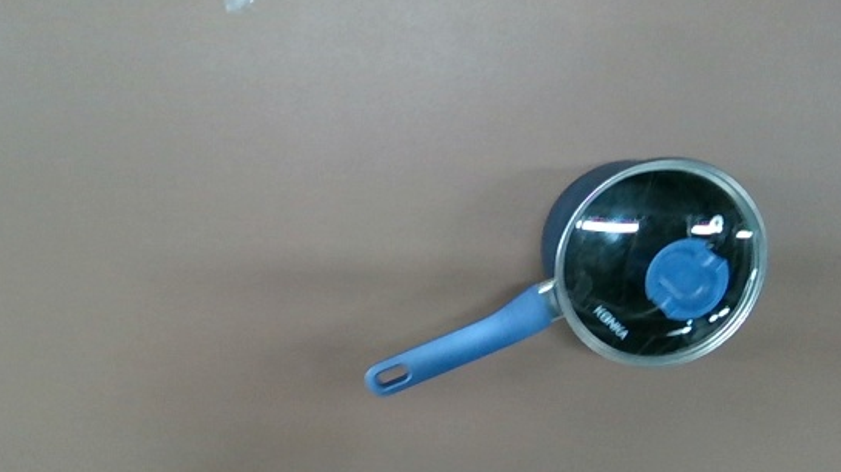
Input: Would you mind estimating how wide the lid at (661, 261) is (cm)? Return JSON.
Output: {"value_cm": 17.3}
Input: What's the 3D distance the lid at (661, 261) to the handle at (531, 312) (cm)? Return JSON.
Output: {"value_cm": 10.8}
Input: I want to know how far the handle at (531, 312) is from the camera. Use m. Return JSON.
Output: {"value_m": 0.495}
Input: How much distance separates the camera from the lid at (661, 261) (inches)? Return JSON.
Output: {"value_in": 17.3}
